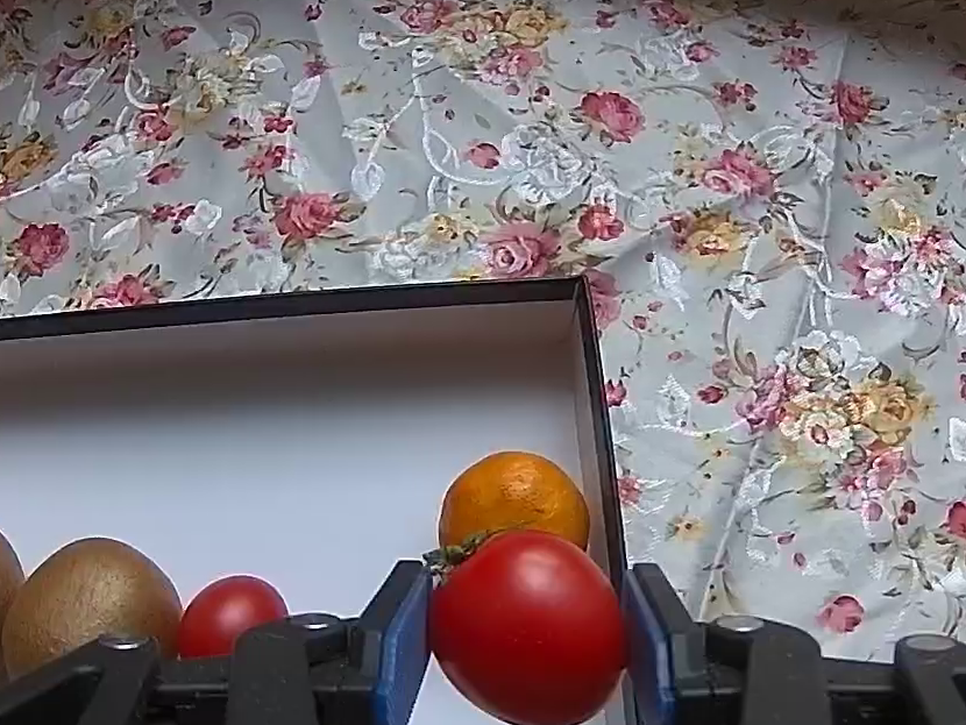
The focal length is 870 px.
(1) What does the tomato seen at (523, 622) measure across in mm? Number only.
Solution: 31
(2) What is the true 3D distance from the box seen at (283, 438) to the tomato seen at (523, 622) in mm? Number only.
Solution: 165
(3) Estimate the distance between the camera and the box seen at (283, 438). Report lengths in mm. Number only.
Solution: 267
